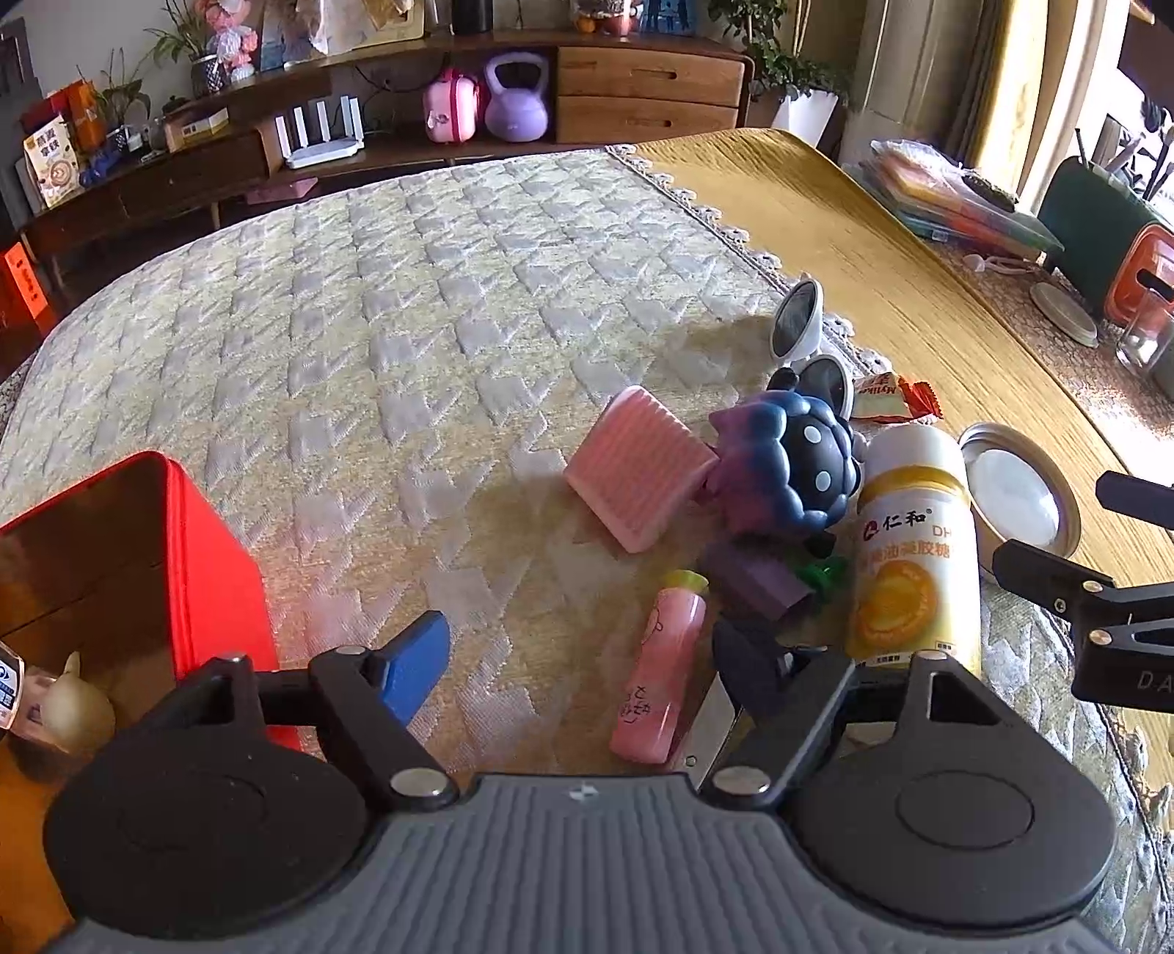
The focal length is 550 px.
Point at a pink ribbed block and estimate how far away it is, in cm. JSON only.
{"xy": [637, 465], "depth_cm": 17.9}
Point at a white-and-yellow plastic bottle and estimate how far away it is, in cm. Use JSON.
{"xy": [915, 591], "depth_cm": 13.2}
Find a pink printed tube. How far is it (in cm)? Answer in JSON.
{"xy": [654, 693], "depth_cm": 14.7}
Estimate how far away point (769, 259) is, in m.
0.315
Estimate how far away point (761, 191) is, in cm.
38.9
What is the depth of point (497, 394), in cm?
23.1
